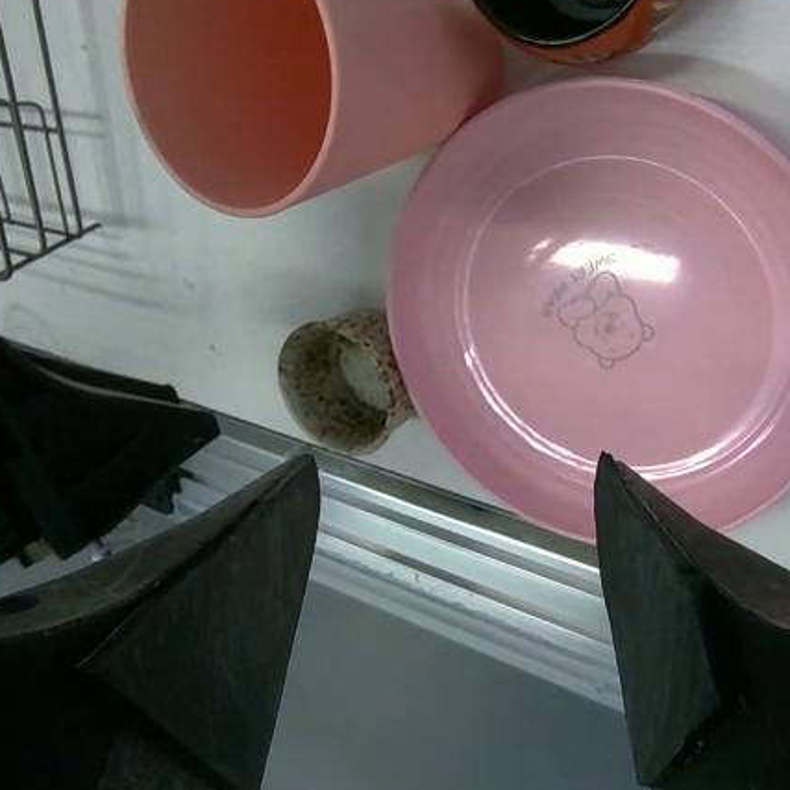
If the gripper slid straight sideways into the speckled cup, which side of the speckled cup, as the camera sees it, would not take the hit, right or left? Left.
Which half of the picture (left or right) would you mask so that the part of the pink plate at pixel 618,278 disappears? Right.
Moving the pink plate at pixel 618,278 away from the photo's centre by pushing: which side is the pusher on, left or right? Left.
